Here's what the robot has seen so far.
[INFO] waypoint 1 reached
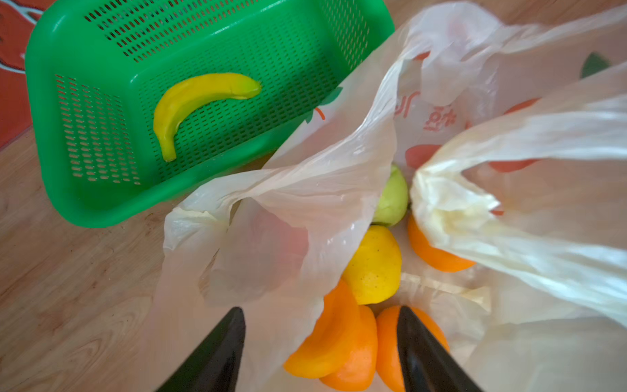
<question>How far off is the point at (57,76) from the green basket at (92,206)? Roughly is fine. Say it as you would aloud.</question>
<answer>sixteen centimetres</answer>
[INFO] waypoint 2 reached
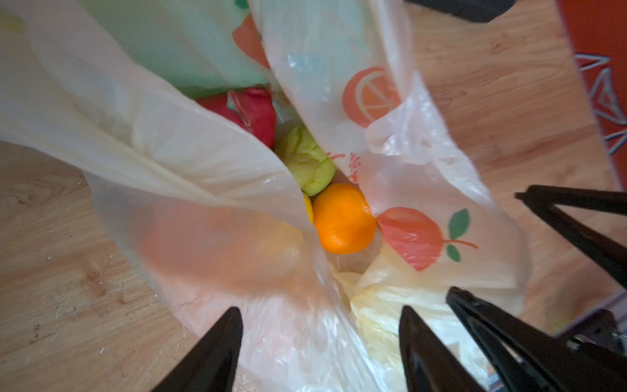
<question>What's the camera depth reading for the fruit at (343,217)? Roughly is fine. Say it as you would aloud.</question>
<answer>twenty-four centimetres</answer>
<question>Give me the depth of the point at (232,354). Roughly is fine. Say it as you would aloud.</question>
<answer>nine centimetres</answer>
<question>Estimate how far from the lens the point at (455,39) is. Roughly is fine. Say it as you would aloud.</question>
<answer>thirty-five centimetres</answer>
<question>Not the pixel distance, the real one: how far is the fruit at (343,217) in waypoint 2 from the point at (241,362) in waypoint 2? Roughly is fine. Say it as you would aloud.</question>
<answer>fourteen centimetres</answer>
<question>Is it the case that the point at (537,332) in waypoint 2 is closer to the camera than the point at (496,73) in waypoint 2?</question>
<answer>yes</answer>
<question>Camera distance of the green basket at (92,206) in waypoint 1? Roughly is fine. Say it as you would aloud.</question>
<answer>twenty-four centimetres</answer>
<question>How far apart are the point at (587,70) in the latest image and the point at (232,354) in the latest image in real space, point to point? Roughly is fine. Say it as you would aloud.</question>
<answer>seventy-five centimetres</answer>
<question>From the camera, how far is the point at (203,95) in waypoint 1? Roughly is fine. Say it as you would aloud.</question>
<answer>thirty centimetres</answer>
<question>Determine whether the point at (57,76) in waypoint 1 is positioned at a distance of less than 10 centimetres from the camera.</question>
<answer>no</answer>
